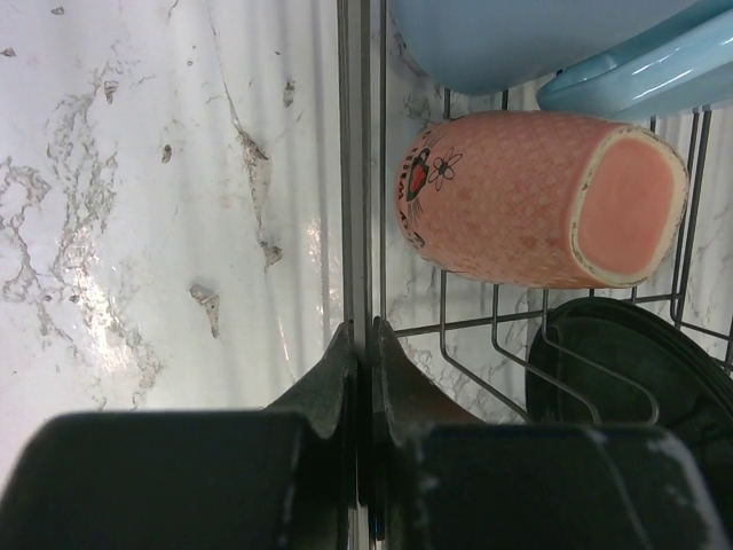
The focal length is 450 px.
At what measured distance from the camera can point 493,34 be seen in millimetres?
149

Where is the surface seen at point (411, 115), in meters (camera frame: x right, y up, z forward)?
(0.018, 0.076, 0.212)

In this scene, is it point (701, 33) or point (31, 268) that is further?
point (31, 268)

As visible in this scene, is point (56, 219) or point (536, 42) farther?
point (56, 219)

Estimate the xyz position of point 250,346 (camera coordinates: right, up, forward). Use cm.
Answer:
(-5.7, -3.3, 20.9)

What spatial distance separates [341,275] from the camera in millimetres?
216

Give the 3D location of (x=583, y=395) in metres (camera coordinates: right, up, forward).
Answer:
(0.104, -0.059, 0.221)

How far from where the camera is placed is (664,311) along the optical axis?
11.69 inches

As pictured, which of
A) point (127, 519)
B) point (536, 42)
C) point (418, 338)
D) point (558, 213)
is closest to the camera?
point (127, 519)

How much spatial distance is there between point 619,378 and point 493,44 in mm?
156

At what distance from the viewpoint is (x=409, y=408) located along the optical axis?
0.08 meters

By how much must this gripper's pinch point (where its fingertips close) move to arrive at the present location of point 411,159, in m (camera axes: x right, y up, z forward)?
(0.017, 0.064, 0.026)

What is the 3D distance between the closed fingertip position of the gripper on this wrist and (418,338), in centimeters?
9.3

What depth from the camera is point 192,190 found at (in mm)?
187

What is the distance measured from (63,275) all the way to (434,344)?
174 millimetres

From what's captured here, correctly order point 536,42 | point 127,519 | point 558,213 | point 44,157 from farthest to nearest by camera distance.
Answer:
point 44,157 > point 536,42 > point 558,213 > point 127,519

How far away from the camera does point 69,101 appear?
167 mm

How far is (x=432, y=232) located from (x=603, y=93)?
7.3cm

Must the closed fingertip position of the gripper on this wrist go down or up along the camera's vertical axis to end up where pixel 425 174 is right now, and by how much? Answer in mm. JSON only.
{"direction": "up", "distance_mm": 56}

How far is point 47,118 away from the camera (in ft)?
0.54

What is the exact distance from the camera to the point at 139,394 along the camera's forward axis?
7.75 inches

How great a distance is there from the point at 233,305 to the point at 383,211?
0.08 meters

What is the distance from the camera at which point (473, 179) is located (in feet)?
0.47

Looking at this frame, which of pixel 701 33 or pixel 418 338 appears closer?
pixel 701 33

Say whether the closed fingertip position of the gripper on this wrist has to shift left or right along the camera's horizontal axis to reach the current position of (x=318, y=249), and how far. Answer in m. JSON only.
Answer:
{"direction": "left", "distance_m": 0.024}

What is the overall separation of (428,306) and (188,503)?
0.21m

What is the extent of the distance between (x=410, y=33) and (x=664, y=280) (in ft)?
0.76
